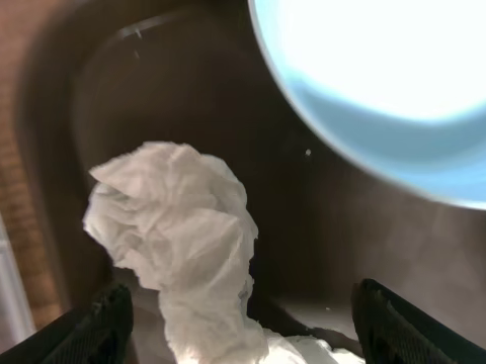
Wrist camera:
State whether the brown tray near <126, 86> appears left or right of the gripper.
left
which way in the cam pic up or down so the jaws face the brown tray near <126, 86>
up
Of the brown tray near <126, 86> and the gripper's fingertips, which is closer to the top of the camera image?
the brown tray near <126, 86>
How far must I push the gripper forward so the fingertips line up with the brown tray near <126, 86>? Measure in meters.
0.065
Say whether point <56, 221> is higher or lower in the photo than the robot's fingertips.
higher
